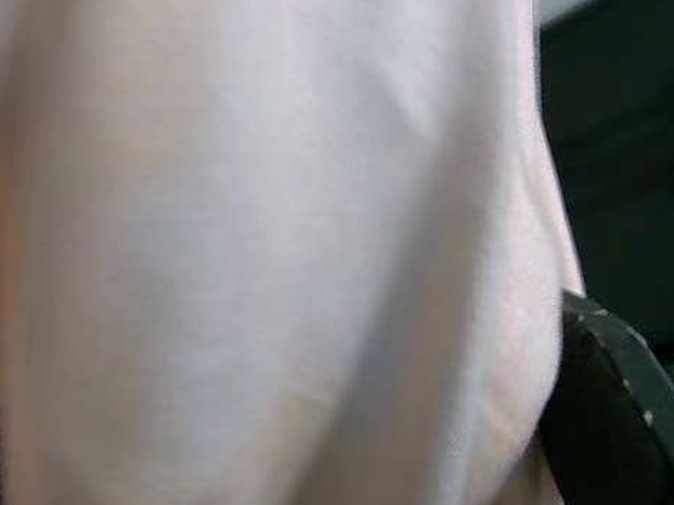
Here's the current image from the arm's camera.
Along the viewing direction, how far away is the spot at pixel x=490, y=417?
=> Looking through the camera, the spot at pixel x=490, y=417 is about 76 millimeters away.
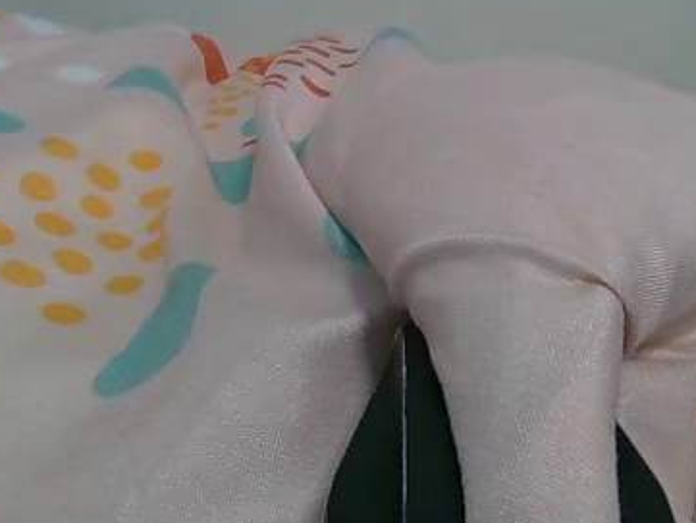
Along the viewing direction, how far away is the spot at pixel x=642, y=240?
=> Looking through the camera, the spot at pixel x=642, y=240 is about 97 millimeters away.
